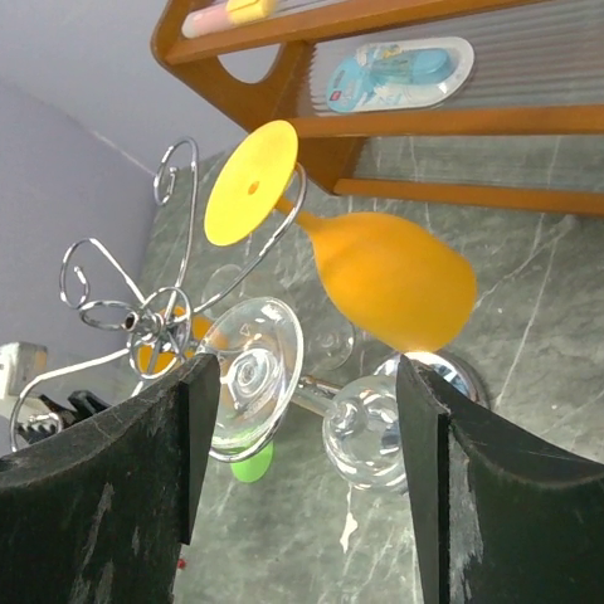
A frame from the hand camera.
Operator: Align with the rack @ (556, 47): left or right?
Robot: Right
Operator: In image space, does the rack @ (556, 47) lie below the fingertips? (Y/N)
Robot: N
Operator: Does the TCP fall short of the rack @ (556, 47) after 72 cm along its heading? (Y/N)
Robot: N
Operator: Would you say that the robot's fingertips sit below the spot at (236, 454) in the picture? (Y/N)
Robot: N
